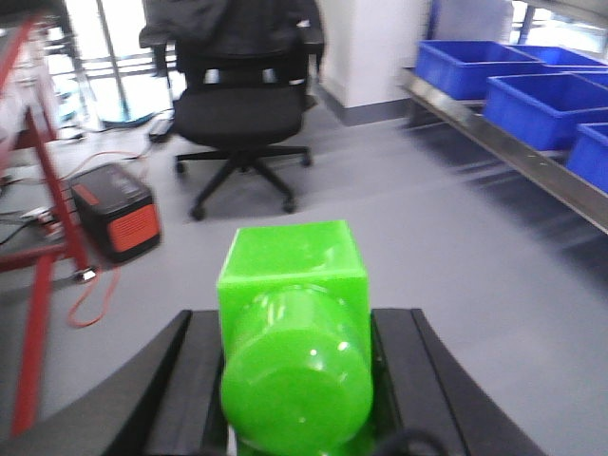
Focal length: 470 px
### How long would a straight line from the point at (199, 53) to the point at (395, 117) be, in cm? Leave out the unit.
115

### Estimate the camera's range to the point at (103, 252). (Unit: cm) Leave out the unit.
171

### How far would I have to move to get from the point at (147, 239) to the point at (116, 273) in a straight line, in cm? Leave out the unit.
15

